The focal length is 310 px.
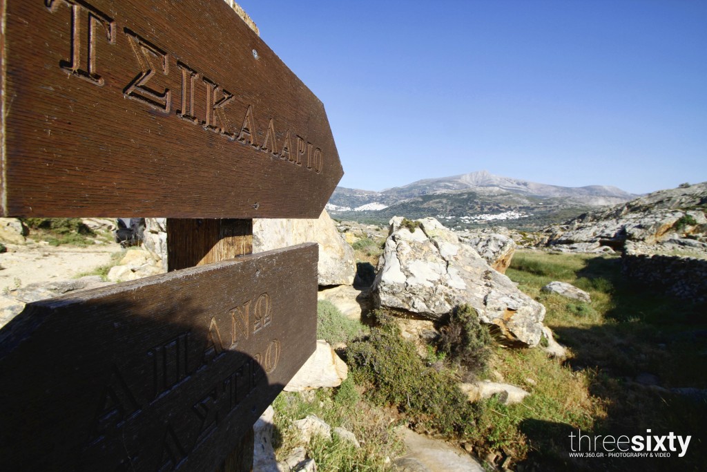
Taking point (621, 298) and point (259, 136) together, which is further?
point (621, 298)

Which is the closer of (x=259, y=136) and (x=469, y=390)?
(x=259, y=136)

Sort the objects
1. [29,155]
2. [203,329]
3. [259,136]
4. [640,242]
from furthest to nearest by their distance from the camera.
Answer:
[640,242] > [259,136] > [203,329] > [29,155]

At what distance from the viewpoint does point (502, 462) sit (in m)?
4.58

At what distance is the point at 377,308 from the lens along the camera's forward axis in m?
7.32

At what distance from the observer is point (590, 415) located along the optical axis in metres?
5.59

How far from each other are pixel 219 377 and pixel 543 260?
20060mm

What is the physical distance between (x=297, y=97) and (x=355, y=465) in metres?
4.07

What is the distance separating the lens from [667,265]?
1284 cm

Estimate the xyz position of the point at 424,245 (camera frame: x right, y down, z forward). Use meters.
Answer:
(1.83, 0.25, 8.04)

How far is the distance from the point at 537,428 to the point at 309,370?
3.88m

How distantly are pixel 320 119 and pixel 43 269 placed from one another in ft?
40.1

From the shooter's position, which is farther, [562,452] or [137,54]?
[562,452]

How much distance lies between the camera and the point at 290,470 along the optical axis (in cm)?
320

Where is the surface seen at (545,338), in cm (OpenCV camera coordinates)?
(478, 254, 782)

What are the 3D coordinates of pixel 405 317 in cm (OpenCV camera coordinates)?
(119, 186, 719)

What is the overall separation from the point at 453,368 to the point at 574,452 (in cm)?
211

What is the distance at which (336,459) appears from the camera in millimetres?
3633

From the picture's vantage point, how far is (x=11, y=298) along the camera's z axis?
5.07 meters

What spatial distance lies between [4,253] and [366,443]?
44.7ft

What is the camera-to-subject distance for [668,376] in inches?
261

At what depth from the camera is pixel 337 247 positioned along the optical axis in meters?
8.62

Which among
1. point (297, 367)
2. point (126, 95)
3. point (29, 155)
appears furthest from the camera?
point (297, 367)
